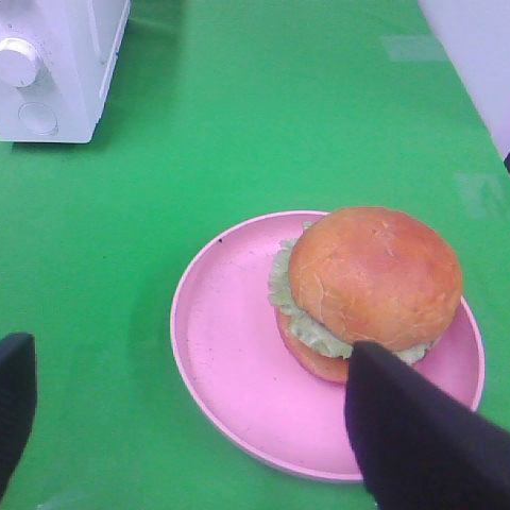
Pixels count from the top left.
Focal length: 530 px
Distance from the claw tips to the burger is estimated at 21.0 cm.
To center on the round button at pixel [37, 116], the arm must translate left.
The up/down offset of the round button at pixel [37, 116] from the tool axis, in the tool frame, is 0.6 cm up.
